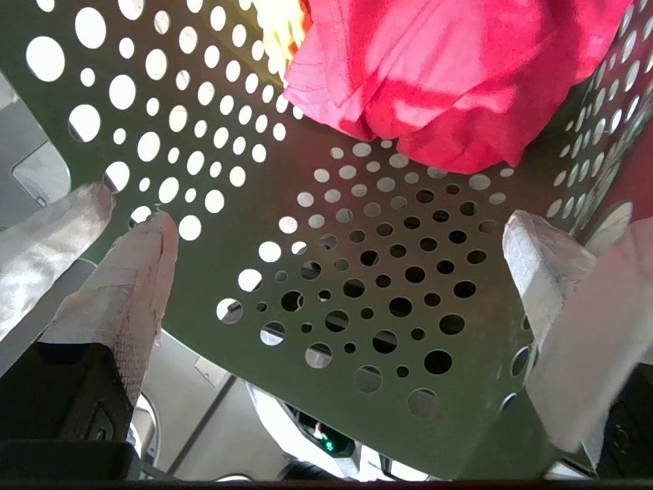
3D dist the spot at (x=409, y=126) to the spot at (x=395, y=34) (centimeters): 7
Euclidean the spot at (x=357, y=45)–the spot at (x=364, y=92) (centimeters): 3
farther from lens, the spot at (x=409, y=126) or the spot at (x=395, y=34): spot at (x=409, y=126)
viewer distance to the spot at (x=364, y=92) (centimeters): 29
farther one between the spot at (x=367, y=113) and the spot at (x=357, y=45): spot at (x=367, y=113)
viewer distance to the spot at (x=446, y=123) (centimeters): 30
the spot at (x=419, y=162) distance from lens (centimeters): 33
